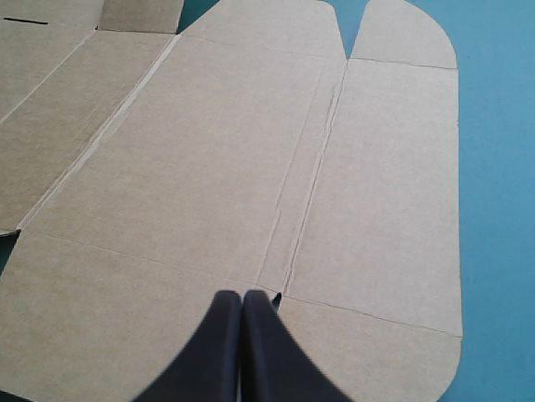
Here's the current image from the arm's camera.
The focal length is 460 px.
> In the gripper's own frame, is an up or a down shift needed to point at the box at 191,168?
Down.
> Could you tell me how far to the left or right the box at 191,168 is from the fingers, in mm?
36 millimetres left.
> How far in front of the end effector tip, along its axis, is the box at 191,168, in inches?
Approximately 9.3 inches.
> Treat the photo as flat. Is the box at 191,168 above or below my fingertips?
Above.
